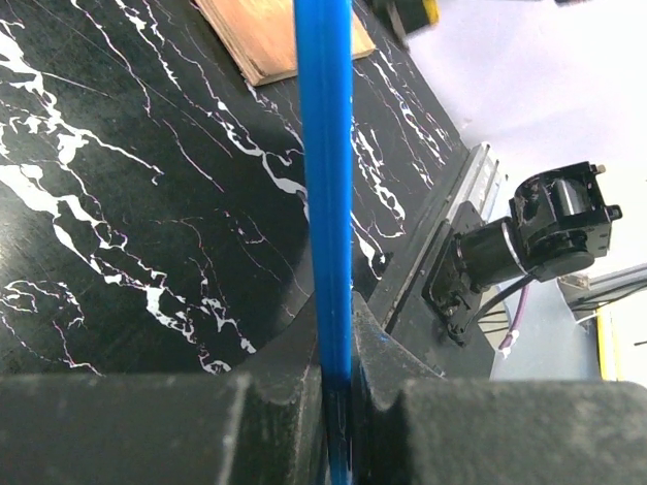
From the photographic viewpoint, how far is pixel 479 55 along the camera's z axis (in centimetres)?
62.6

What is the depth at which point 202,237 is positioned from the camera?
0.258 meters

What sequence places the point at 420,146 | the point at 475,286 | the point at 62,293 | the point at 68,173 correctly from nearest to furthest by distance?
the point at 62,293
the point at 68,173
the point at 475,286
the point at 420,146

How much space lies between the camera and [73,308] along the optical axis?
0.197 m

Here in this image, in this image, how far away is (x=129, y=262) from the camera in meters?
0.222

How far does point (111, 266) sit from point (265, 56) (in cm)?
21.1

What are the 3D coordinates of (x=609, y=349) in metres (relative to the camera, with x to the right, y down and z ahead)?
(0.473, 0.176, 0.709)

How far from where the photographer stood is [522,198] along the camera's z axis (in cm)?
40.4

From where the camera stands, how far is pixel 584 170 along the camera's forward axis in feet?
1.227

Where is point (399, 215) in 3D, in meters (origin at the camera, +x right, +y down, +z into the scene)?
(0.074, -0.026, 0.428)

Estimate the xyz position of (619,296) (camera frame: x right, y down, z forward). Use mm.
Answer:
(474, 86, 685)

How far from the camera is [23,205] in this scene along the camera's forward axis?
0.650 ft

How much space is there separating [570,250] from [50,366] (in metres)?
0.375

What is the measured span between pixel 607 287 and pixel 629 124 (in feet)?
0.838

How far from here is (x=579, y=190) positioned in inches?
14.59

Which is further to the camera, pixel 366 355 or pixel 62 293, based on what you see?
pixel 62 293

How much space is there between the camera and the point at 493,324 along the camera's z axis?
481 millimetres

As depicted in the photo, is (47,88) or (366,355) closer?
(366,355)

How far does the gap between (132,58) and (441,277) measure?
0.311m

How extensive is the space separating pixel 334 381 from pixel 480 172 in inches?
24.11

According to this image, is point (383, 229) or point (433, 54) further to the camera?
point (433, 54)

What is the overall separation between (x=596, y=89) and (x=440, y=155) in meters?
0.247

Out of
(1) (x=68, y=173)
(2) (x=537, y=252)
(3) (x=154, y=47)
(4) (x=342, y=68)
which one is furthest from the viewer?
(2) (x=537, y=252)
